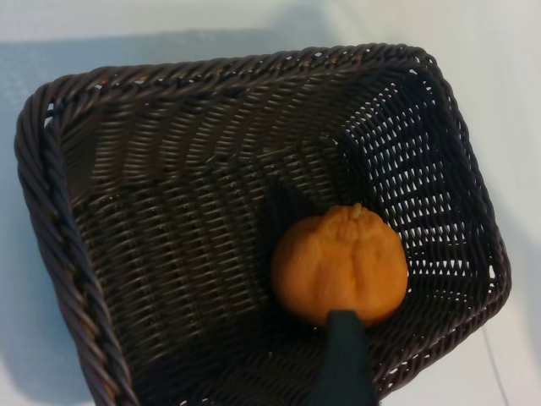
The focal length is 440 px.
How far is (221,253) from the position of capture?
30.1cm

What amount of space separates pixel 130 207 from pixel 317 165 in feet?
0.472

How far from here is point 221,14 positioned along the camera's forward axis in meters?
0.329

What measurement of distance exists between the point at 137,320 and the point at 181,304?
0.028m

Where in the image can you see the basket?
(51, 212)

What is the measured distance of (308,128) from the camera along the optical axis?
0.323 meters

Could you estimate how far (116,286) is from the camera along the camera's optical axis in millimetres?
265

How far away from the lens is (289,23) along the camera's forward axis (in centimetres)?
35.2

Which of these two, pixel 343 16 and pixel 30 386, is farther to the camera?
pixel 343 16

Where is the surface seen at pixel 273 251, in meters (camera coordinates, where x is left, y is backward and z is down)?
(0.001, -0.313, 0.044)

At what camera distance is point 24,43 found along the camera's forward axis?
271mm

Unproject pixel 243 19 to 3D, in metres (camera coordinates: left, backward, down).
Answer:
(0.025, -0.336, -0.131)

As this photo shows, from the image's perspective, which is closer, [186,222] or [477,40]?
[186,222]

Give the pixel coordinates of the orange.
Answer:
[340,265]

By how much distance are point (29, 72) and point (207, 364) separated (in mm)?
213

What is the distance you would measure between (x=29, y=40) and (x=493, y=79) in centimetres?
41.5

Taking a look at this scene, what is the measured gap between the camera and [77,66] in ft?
0.935

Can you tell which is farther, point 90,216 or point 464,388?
point 464,388

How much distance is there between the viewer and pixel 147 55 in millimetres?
308
